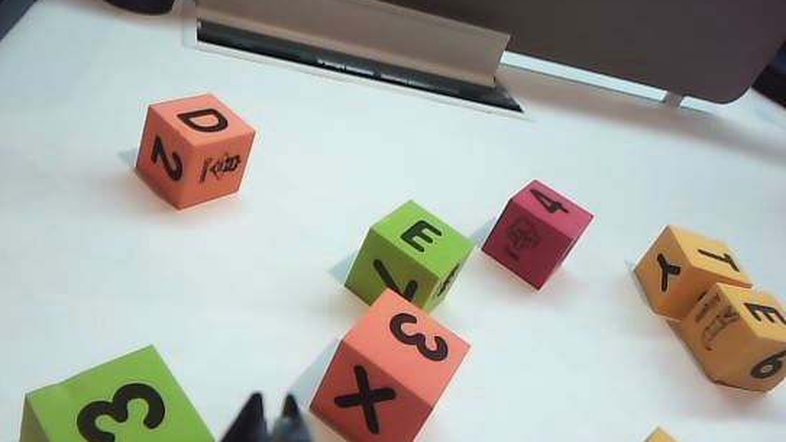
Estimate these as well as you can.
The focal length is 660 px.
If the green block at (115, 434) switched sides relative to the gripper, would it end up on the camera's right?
yes
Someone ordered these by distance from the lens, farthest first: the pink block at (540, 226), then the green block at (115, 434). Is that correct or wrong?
correct
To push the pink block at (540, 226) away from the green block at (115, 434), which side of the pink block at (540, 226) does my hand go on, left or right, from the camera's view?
left
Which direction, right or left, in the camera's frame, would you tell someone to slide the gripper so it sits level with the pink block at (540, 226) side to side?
right
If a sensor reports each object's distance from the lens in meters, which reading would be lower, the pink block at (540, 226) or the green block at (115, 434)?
the green block
